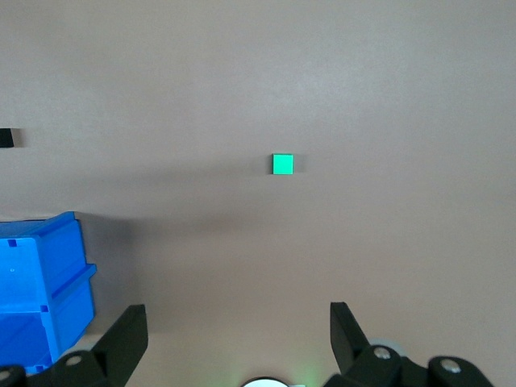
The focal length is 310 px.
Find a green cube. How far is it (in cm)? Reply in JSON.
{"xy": [282, 161], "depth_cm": 55.9}
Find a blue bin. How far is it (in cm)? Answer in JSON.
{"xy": [47, 312], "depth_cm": 51.5}
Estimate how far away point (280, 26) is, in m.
0.539
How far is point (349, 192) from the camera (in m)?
0.606
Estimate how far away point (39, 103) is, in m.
0.581
